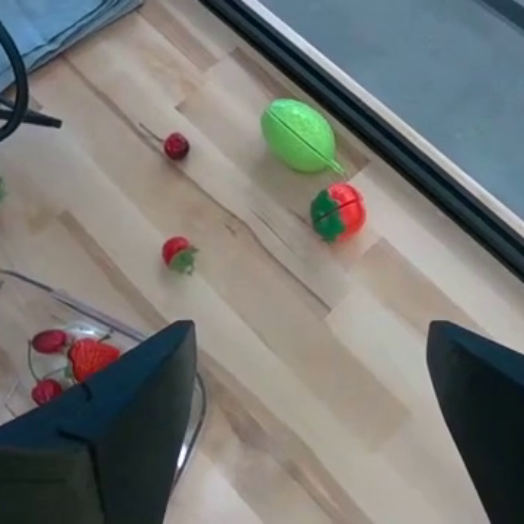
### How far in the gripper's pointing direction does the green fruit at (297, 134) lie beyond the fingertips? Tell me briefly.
About 0.293 m along the axis.

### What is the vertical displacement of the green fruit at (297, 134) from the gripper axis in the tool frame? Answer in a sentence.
I'd say 0.016 m up.

